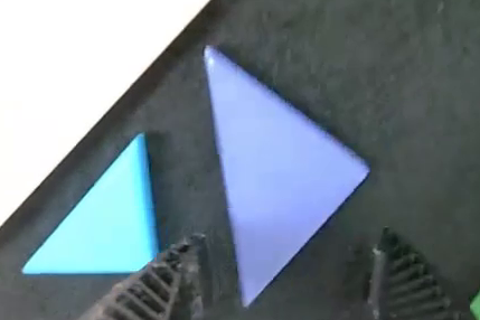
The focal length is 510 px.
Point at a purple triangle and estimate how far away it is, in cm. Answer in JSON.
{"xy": [289, 173], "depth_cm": 12.8}
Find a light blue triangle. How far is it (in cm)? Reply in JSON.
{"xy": [106, 235], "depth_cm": 13.1}
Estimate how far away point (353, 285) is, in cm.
14.8
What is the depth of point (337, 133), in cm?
12.8
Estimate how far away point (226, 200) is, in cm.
13.5
